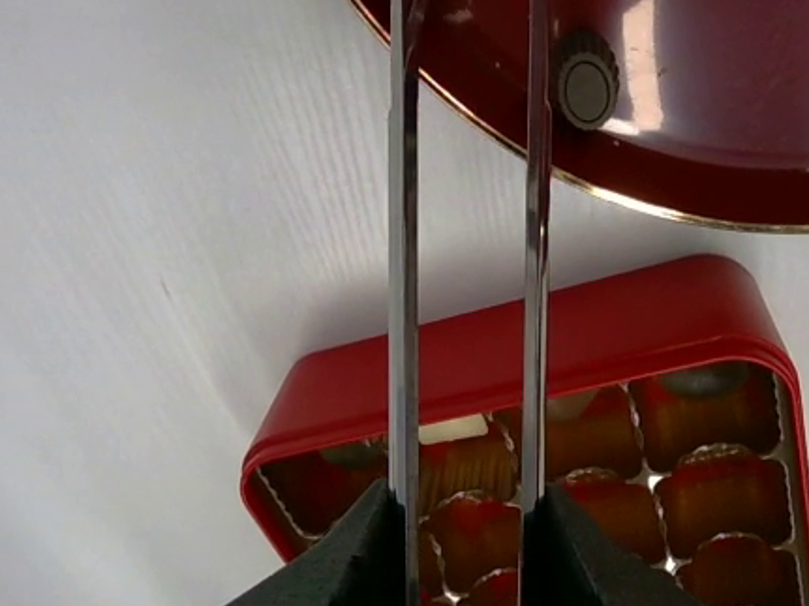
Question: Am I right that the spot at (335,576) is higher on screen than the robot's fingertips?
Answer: No.

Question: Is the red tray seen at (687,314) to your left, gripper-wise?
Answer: No.

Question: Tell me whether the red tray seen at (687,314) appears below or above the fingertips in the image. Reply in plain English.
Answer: In the image, the red tray seen at (687,314) is above the fingertips.

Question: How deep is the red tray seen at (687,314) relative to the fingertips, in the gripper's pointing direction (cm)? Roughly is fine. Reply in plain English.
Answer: About 8 centimeters along the axis.

